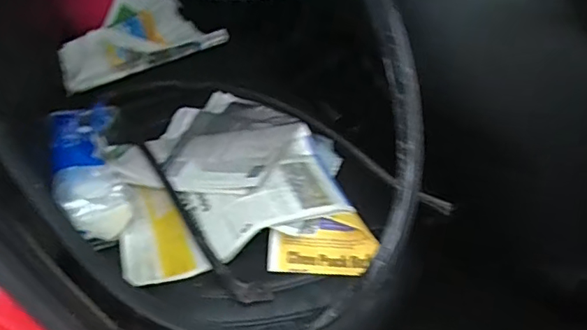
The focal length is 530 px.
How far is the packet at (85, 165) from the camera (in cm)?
67.0
